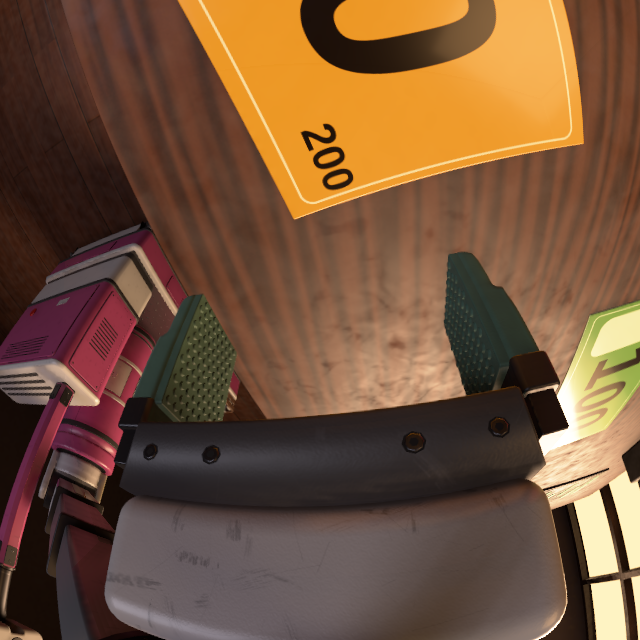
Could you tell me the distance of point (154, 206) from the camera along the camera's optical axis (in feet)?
0.824

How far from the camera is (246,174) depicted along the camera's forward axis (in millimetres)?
235

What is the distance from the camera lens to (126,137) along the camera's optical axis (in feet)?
0.672

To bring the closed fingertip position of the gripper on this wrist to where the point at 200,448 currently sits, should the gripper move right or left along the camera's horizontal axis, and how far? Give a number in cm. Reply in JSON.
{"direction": "left", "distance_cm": 3.1}

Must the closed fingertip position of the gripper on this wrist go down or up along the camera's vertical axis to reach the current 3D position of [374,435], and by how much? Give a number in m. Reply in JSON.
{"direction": "down", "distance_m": 0.027}

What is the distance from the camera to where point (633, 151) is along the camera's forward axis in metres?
0.180

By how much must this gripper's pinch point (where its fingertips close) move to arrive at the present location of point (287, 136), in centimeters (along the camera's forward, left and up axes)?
(8.1, 2.7, 12.9)

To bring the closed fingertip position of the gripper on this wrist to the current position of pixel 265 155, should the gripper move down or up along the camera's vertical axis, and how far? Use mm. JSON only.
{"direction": "up", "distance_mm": 119}

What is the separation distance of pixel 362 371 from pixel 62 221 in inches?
54.78

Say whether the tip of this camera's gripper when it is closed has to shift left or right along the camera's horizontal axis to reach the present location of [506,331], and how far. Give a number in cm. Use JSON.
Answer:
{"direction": "right", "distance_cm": 4.7}

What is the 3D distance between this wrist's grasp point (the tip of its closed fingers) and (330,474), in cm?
8.1

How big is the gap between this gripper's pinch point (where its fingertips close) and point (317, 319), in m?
0.213

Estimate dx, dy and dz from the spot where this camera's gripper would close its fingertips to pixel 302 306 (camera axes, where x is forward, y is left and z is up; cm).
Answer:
(20.1, 2.1, 0.9)

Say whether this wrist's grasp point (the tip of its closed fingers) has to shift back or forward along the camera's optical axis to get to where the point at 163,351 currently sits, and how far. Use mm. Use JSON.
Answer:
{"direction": "back", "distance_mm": 28}

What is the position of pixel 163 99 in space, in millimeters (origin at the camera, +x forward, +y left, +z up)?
(187, 118, 166)

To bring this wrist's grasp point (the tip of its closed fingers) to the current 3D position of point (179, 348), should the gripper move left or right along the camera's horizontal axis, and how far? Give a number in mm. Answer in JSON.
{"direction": "left", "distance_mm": 52}

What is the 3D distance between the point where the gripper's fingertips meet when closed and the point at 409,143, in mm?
163

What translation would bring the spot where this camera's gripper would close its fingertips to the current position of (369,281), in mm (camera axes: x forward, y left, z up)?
(177, -44, 32)

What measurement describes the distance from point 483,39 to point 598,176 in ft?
0.561

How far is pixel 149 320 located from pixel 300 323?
952 millimetres
